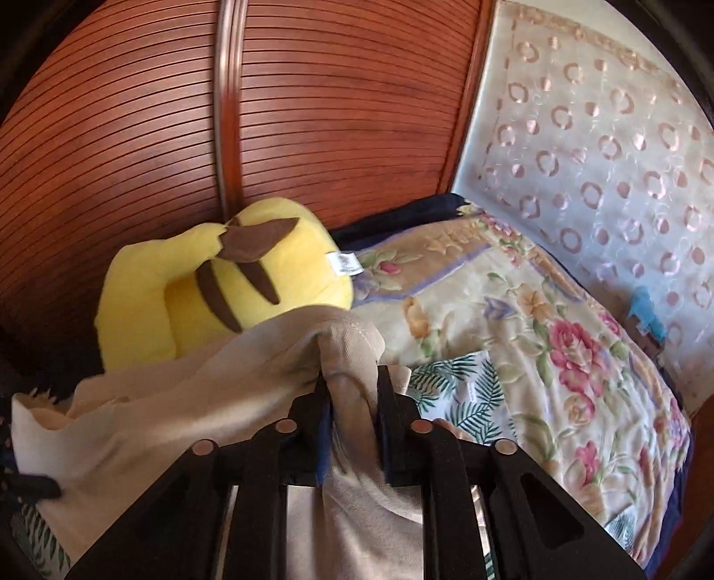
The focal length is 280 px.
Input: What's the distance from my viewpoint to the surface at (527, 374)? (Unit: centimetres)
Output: 48.6 centimetres
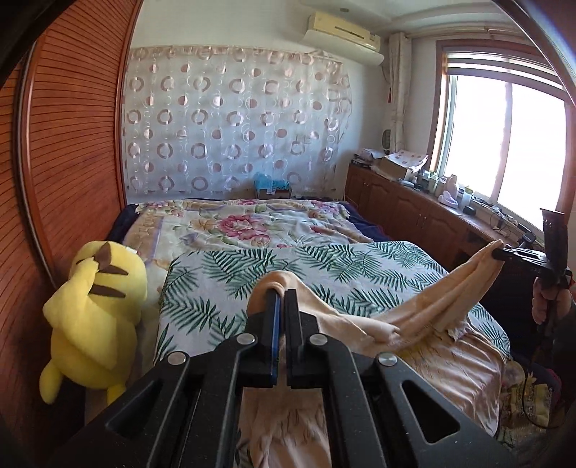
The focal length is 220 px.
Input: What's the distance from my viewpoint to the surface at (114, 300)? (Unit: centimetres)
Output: 38.0 centimetres
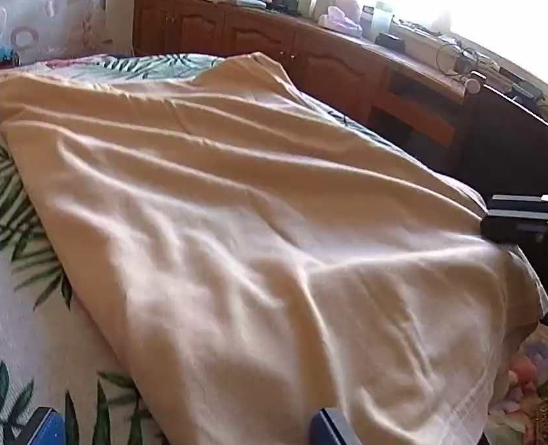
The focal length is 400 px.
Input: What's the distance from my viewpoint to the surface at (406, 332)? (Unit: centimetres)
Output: 13.5 centimetres
